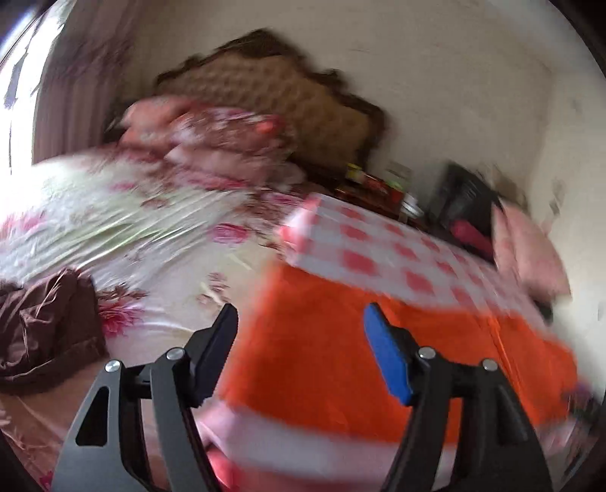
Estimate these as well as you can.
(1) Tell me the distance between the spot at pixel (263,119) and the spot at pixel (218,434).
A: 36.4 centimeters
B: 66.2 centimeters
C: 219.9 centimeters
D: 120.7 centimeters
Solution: D
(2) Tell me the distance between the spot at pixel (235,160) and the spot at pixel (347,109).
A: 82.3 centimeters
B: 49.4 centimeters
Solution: A
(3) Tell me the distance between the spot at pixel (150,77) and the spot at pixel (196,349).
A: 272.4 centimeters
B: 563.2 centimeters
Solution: A
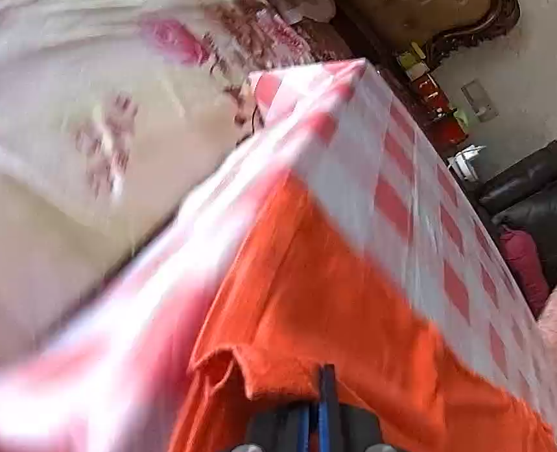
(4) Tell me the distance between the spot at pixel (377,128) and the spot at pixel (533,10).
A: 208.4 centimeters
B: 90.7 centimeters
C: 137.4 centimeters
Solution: C
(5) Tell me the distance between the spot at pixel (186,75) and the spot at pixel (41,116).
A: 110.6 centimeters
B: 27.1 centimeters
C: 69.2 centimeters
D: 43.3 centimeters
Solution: B
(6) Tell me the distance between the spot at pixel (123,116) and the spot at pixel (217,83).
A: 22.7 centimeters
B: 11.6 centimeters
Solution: A
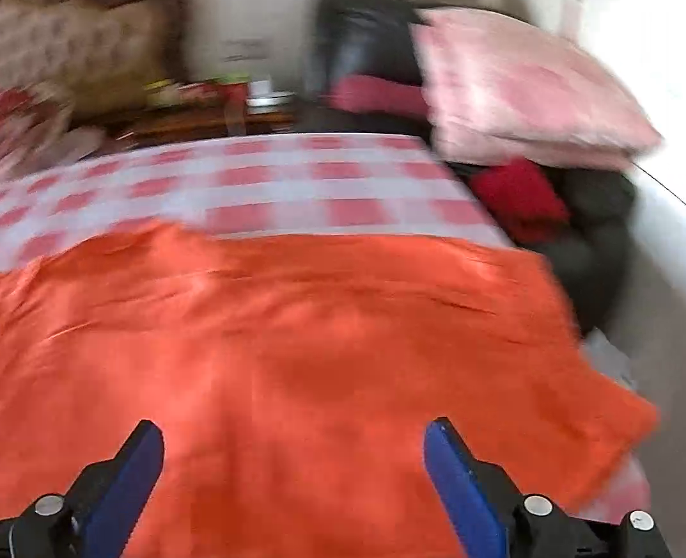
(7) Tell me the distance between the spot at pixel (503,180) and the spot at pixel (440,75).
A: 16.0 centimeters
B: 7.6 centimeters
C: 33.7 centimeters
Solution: C
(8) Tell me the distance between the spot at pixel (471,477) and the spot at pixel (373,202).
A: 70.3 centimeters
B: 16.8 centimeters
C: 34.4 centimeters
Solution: C
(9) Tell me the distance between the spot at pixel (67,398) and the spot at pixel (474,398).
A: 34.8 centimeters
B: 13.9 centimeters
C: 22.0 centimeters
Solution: C
